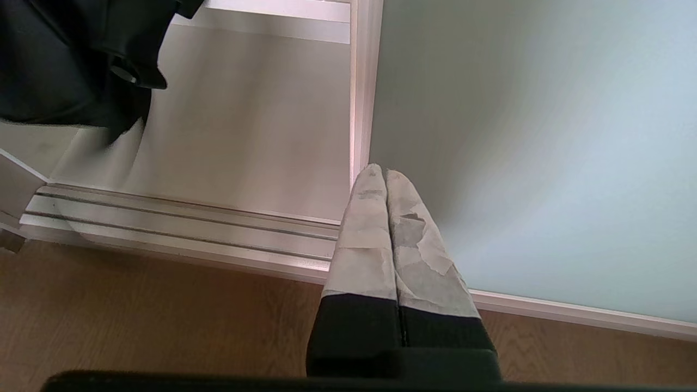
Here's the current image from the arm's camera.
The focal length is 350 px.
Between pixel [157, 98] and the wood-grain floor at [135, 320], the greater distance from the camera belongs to pixel [157, 98].
